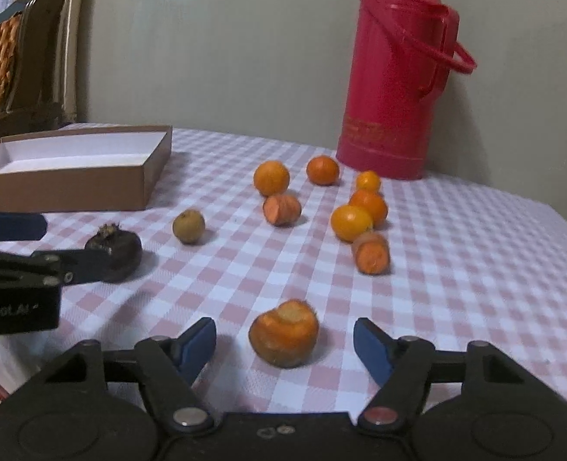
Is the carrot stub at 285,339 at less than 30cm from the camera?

Yes

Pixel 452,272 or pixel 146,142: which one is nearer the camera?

Pixel 452,272

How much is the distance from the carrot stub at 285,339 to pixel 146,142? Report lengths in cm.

41.6cm

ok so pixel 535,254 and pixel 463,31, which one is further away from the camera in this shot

Pixel 463,31

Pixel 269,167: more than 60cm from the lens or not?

No

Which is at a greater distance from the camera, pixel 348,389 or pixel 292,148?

Pixel 292,148

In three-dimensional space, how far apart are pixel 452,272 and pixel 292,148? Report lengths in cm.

38.7cm

